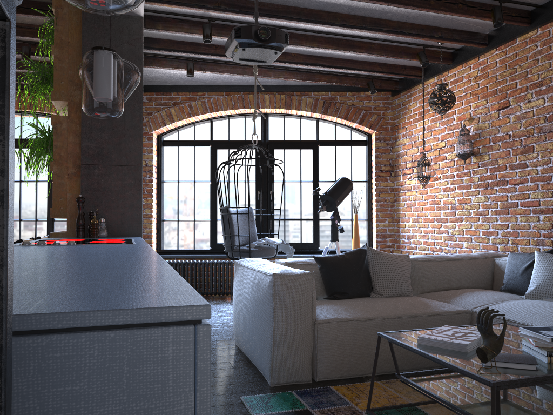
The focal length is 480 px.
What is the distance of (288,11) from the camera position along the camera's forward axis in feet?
12.9

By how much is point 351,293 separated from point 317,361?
0.72 meters

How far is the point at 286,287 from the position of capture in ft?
9.01

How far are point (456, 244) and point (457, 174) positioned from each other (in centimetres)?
74

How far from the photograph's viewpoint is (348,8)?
400 centimetres

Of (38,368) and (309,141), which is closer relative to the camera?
(38,368)

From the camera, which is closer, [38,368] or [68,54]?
[38,368]

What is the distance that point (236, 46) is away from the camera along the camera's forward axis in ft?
11.3

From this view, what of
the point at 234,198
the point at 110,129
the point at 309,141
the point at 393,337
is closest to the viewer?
the point at 393,337

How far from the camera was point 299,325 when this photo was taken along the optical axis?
2761 millimetres

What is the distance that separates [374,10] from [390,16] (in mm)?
201

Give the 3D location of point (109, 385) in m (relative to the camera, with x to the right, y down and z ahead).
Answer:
(-0.19, 0.19, 0.53)

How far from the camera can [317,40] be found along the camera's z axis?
4.58 meters

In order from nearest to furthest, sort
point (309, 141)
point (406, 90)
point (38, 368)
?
1. point (38, 368)
2. point (406, 90)
3. point (309, 141)

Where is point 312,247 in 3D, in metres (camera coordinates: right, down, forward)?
(0.49, 0.50, 6.46)

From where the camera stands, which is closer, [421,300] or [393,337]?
[393,337]

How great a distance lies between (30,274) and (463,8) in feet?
12.9

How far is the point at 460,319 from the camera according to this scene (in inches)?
122

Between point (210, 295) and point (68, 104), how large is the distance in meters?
3.39

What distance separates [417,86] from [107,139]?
3856 millimetres

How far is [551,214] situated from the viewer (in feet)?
12.8

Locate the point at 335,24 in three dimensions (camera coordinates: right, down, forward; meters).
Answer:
(0.50, -1.59, 4.07)

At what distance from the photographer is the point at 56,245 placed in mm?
2076
